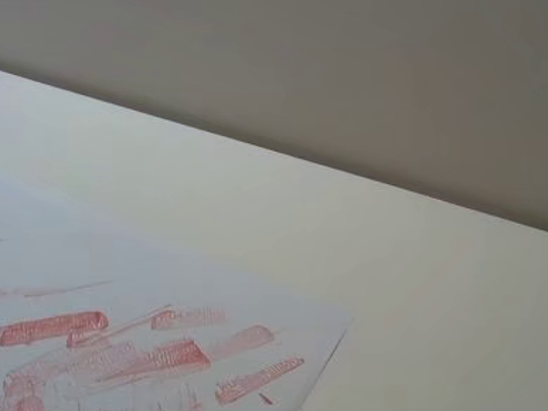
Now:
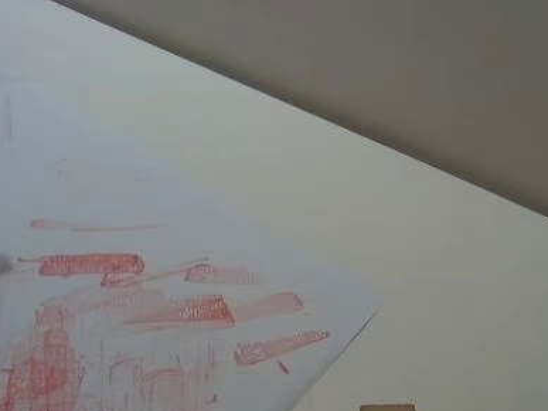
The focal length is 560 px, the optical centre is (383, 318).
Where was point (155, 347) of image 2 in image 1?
[134, 400]
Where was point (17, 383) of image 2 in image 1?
out of view
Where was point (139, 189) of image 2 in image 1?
[90, 244]
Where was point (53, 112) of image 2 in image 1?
out of view
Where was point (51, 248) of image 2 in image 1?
[9, 316]
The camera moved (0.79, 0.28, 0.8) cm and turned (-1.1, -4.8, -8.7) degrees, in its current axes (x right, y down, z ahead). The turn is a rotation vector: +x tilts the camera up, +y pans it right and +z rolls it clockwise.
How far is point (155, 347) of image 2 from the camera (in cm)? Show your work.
Match in image 1: (134, 400)
Lens distortion: small
Without the rotation = (134, 400) rotated by (1.1, 4.8, 8.7) degrees = (180, 353)
Disparity in x = 180 - 155 = 25 px
Pixels from centre = 180 - 383 = -203 px
Depth = (focal length · move right - pixels from centre · move ahead) / disparity = (560 · 0.79 - (-203) · 0.8) / 25 = (442.4 - (-162.4)) / 25 = 604.8 / 25 = 24.2 cm
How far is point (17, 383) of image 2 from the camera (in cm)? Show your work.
Match in image 1: out of view, so can't triangulate
Depth ≈ 22.4 cm
